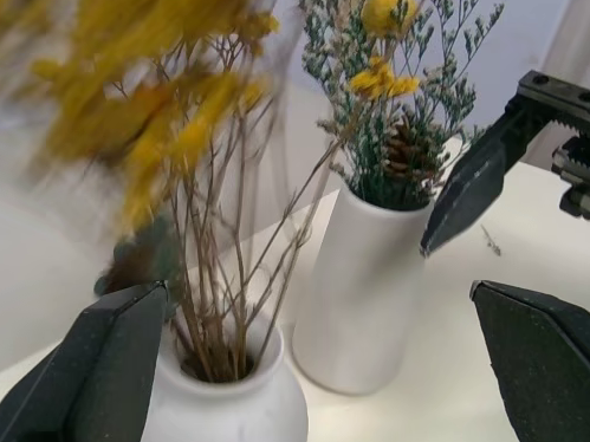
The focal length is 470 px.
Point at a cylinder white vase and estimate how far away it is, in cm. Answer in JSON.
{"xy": [358, 307], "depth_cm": 28.0}
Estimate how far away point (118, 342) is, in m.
0.07
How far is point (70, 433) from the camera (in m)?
0.06
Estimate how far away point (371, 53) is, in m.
0.22
